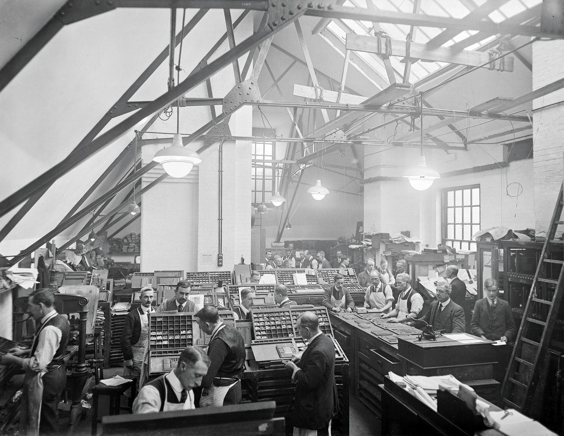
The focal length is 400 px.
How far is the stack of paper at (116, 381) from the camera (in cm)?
481.2
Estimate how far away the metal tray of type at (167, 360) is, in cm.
439.5
